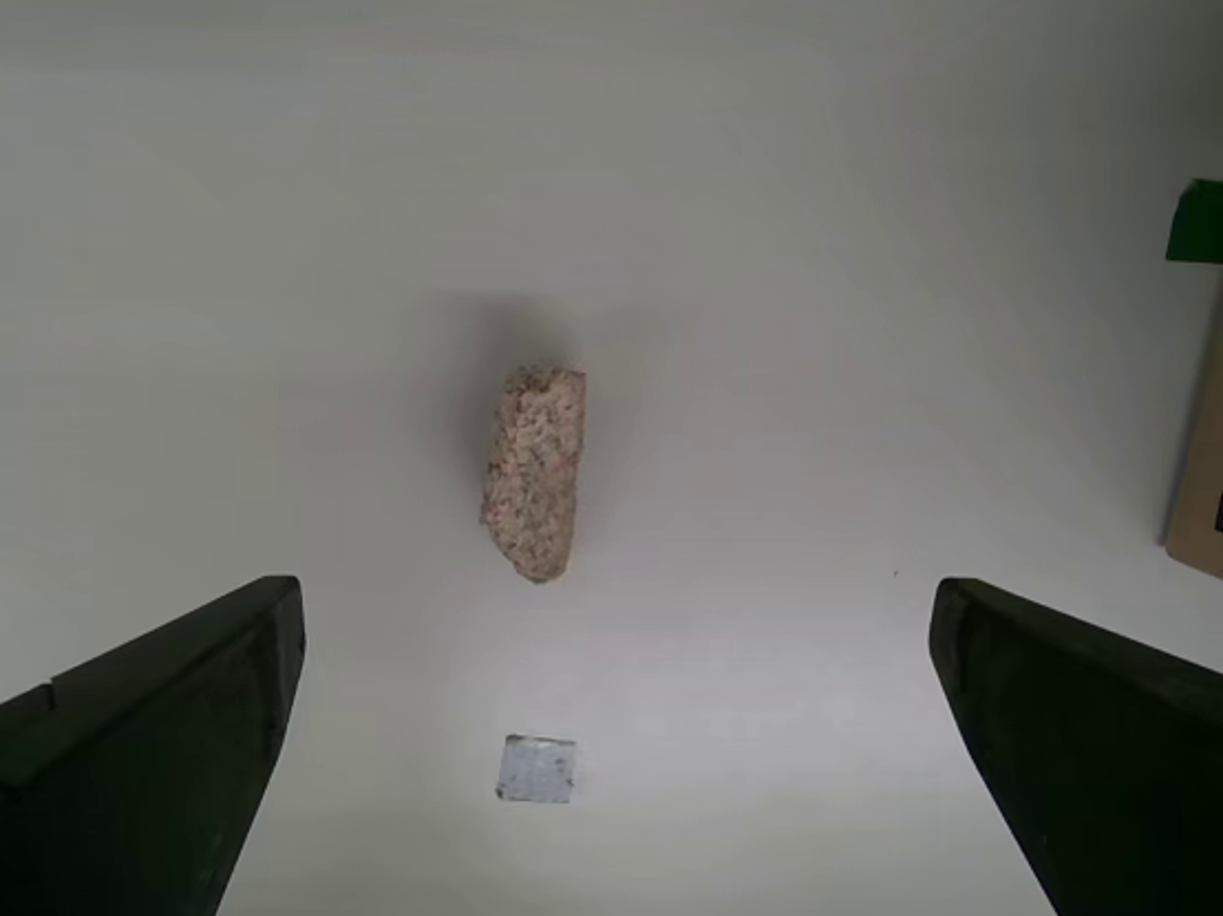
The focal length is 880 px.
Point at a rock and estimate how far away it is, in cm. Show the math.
Pixel: (528, 495)
Edge pixels: (522, 573), (543, 369)
Span in the image = sqrt((543 - 522)^2 + (573 - 369)^2) = 205 px
Physical span: about 6.0 cm
Distance from the camera = focal length * physical span / span in the image = 880 * 6.0 / 205 = 25.8 cm
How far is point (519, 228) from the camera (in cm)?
25.9
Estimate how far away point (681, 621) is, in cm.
29.3
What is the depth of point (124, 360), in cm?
25.8
